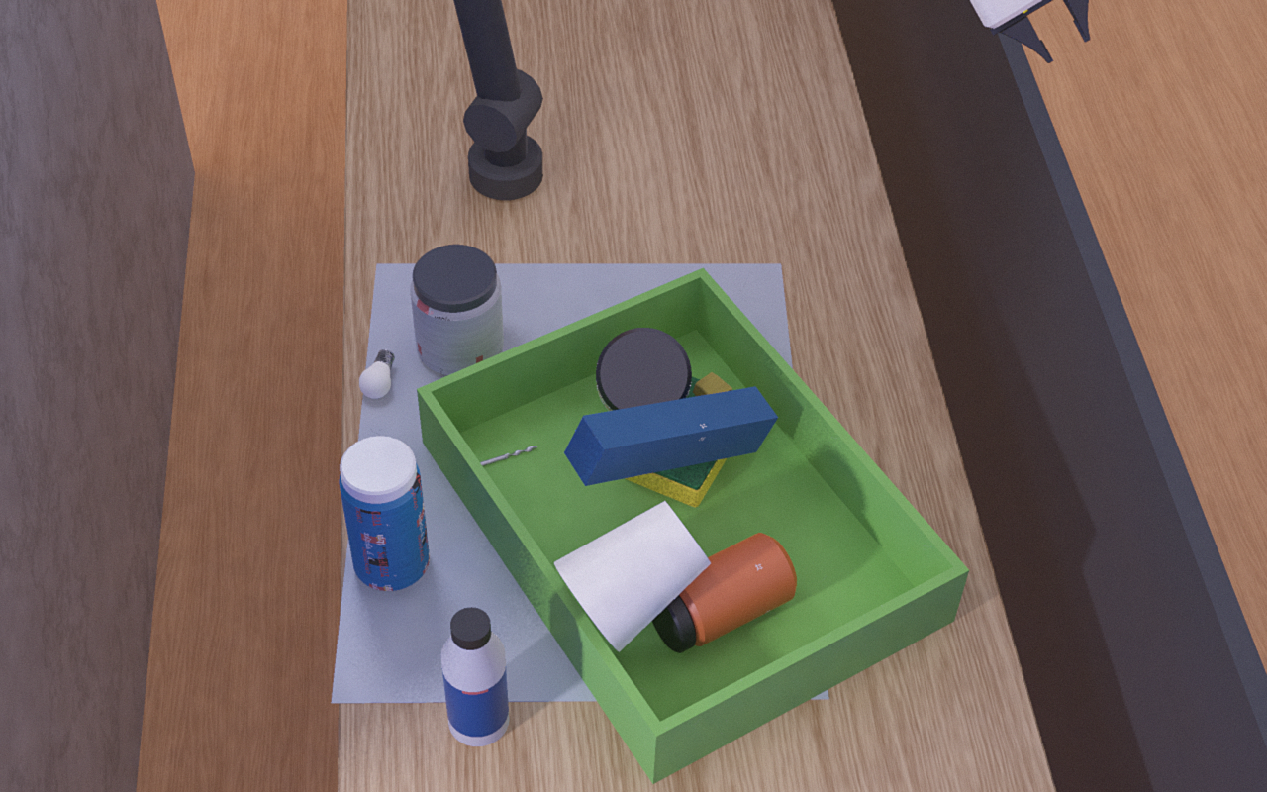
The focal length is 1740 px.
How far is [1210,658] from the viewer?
1297 mm

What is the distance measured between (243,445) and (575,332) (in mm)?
1235

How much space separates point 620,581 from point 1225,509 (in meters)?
1.58

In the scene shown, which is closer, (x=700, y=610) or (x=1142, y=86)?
(x=700, y=610)

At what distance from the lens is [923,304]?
2084mm

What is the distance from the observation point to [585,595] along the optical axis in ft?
4.40

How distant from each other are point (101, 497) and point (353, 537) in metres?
0.89

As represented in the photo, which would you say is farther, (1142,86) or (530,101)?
(1142,86)

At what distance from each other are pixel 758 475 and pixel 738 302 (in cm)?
21.8

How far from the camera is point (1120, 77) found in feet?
10.86

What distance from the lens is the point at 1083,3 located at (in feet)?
4.66

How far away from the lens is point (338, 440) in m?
2.69

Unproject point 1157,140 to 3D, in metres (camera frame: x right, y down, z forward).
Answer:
(0.964, -0.471, 3.193)

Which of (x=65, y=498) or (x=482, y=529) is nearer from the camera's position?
(x=482, y=529)

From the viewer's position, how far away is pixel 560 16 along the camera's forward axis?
1999 mm

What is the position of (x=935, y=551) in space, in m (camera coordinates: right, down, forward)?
(0.249, 0.128, 1.431)

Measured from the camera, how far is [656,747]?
132.2cm

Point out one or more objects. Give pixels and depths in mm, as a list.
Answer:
- jar [729, 593]: 1411 mm
- box [669, 435]: 1445 mm
